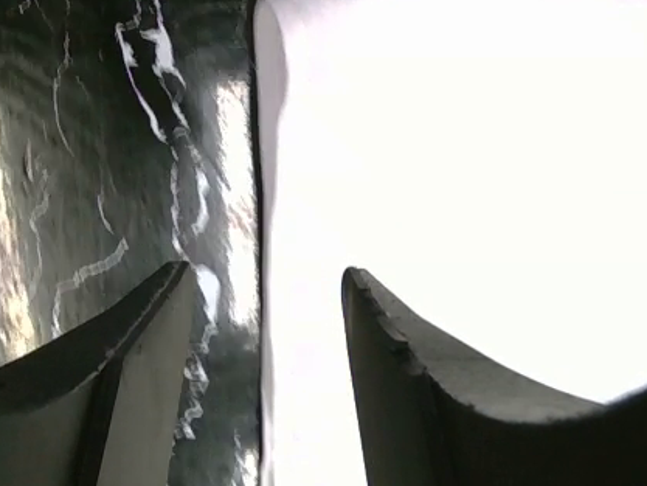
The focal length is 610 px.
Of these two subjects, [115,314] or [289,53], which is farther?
[289,53]

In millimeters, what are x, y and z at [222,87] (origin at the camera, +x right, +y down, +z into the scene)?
(-38, -59, 224)

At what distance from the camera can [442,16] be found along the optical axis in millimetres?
239

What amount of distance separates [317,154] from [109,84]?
0.086 m

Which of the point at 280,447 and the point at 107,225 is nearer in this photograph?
the point at 107,225

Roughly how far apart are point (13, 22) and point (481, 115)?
0.189 metres

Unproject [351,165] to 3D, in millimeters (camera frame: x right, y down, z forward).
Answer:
(11, -33, 254)

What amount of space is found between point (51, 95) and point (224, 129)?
6.4 centimetres

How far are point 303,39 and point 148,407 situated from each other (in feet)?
0.497

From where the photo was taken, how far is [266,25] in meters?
0.208

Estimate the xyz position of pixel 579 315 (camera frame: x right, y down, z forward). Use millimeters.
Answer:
(133, 38, 331)

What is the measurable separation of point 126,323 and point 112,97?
0.139m

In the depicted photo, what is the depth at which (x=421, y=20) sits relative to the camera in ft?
0.775

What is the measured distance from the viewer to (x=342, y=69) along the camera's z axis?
230mm

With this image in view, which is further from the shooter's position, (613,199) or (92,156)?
(613,199)

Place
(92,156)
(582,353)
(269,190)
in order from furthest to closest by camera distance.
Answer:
(582,353) → (269,190) → (92,156)

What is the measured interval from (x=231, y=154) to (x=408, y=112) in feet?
0.249

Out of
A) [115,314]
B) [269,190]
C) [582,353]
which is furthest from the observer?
[582,353]

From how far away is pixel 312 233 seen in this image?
0.855 feet

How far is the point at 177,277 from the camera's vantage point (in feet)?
0.424

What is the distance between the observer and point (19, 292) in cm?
22.7

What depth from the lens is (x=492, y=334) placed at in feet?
1.037

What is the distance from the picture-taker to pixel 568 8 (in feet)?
0.843
